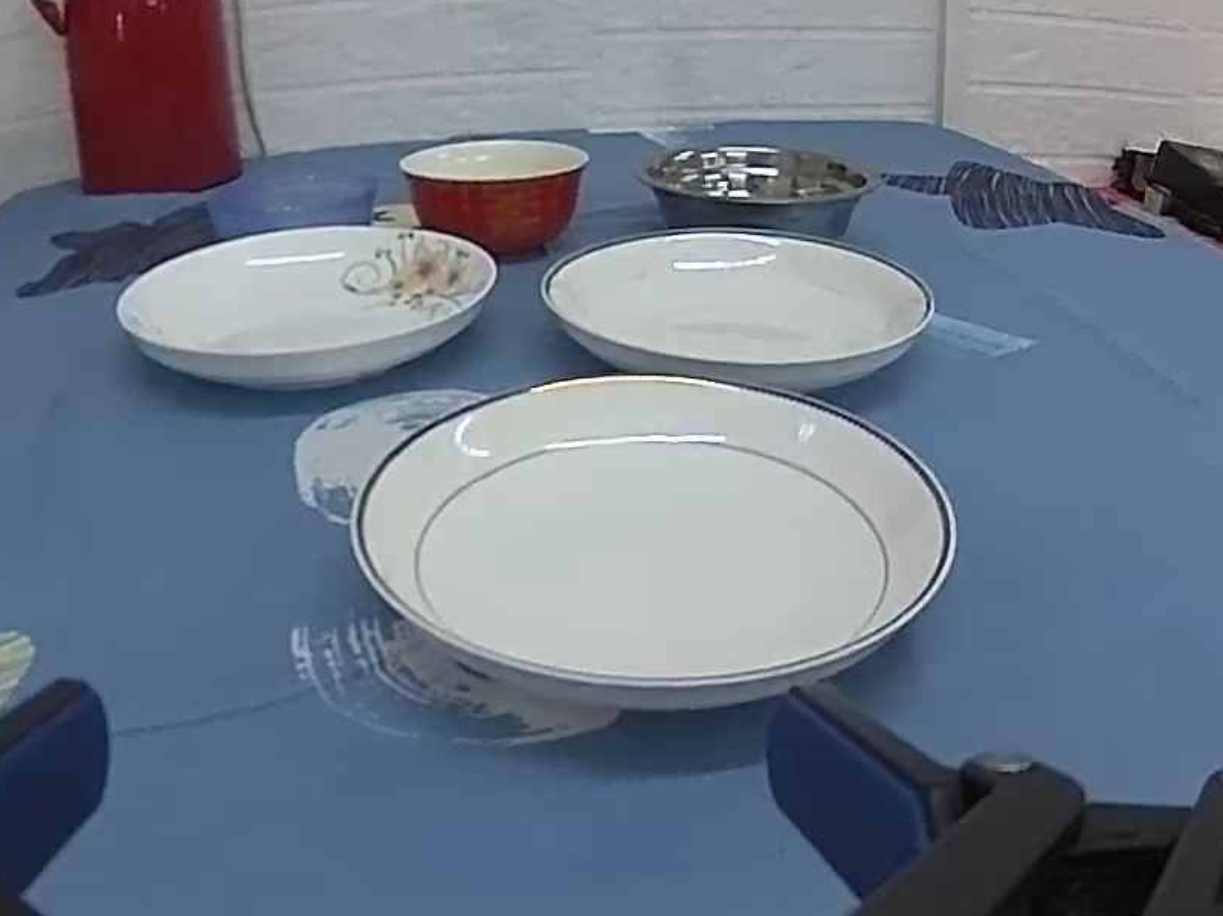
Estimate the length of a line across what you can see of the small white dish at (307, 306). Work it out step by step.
True size ≈ 17.4 cm
Edges: (118, 314), (481, 302)
Size in pixels = √((481 - 118)² + (314 - 302)²) = 363 px
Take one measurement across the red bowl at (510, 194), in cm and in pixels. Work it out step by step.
True size ≈ 9.3 cm
Edges: (413, 199), (577, 199)
Size in pixels = 577 - 413 = 164 px
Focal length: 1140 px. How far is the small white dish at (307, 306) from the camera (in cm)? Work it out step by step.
Distance from the camera = focal length · true size / size in pixels = 1140 · 17.4 / 363 = 54.6 cm
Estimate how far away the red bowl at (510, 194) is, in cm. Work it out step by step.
Distance from the camera = focal length · true size / size in pixels = 1140 · 9.3 / 164 = 64.6 cm
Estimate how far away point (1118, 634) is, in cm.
30.2
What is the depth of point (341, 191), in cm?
84.1
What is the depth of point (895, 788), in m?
0.105
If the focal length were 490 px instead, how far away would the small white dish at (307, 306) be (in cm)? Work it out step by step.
Distance from the camera = focal length · true size / size in pixels = 490 · 17.4 / 363 = 23.5 cm
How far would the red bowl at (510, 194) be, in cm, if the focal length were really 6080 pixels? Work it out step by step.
Distance from the camera = focal length · true size / size in pixels = 6080 · 9.3 / 164 = 344.8 cm
